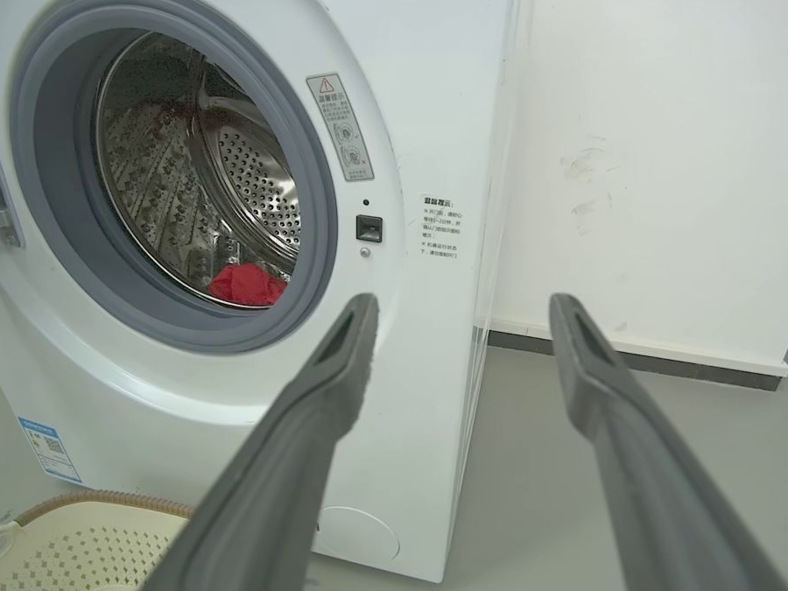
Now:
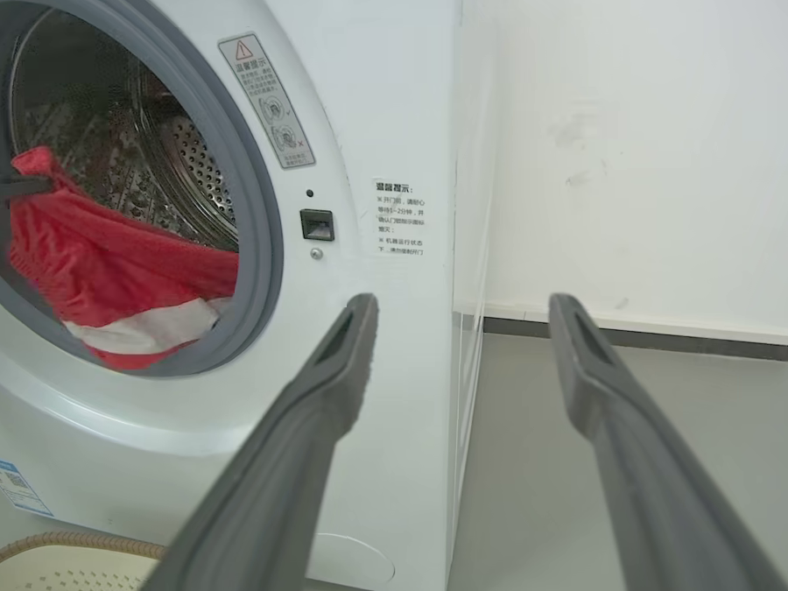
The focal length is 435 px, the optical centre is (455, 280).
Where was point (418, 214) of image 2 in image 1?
[456, 225]
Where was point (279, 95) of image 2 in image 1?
[351, 122]
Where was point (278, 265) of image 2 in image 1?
[331, 260]
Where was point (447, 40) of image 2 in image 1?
[492, 92]
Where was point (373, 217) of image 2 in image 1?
[418, 225]
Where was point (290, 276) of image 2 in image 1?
[339, 269]
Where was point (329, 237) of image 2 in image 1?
[378, 239]
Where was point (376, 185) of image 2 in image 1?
[424, 199]
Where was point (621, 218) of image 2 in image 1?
[622, 245]
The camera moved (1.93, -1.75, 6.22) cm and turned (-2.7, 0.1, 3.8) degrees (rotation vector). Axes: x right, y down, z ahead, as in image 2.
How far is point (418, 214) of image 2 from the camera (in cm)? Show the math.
Same point in image 1: (456, 225)
Lens distortion: small
Corrected for the turn = (456, 225) rotated by (2.7, -0.1, -3.8) degrees = (451, 204)
Disparity in x = 451 - 418 = 33 px
Pixels from centre = 451 - 455 = -4 px
Depth = (focal length * move right - pixels from centre * move ahead) / disparity = (435 * 1.93 - (-4) * 6.22) / 33 = (839.55 - (-24.88)) / 33 = 864.43 / 33 = 26.2 cm
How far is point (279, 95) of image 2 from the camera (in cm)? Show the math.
Same point in image 1: (351, 122)
Lens distortion: small
Corrected for the turn = (351, 122) rotated by (2.7, -0.1, -3.8) degrees = (337, 106)
Disparity in x = 337 - 279 = 58 px
Pixels from centre = 337 - 455 = -118 px
Depth = (focal length * move right - pixels from centre * move ahead) / disparity = (435 * 1.93 - (-118) * 6.22) / 58 = (839.55 - (-733.96)) / 58 = 1573.51 / 58 = 27.1 cm
